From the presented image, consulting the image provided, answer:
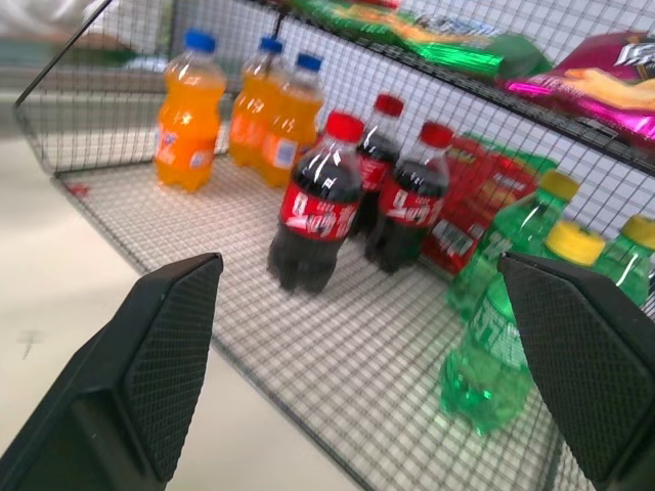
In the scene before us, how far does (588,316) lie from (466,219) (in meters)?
0.424

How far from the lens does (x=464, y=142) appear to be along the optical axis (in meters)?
0.531

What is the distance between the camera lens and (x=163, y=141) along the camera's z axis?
15.91 inches

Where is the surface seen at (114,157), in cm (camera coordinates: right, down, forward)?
(-24.1, -10.1, 45.5)

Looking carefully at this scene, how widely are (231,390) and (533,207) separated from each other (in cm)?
28.5

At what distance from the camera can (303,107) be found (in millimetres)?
456

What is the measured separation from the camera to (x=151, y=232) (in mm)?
367

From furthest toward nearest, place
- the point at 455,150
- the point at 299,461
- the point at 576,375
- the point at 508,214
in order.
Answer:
the point at 455,150 → the point at 508,214 → the point at 299,461 → the point at 576,375

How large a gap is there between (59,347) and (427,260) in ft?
1.210

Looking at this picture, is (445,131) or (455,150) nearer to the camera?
(445,131)

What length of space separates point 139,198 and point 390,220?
0.254m

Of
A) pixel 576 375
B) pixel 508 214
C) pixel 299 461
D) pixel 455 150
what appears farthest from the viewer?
pixel 455 150

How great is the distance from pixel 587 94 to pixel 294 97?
12.34 inches

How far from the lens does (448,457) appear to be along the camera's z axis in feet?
0.893

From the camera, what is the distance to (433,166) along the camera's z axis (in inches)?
14.70

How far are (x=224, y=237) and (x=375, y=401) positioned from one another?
0.210m

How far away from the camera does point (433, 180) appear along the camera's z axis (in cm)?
37.3

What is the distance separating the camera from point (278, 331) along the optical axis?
0.319 meters

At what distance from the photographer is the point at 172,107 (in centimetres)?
39.4

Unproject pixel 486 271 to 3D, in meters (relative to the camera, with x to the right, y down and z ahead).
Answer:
(0.149, 0.024, 0.373)

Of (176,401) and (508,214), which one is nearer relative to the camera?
(176,401)

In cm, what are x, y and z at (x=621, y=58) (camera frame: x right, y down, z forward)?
(18.6, -11.7, 25.1)

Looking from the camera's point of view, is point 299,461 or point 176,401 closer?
point 176,401
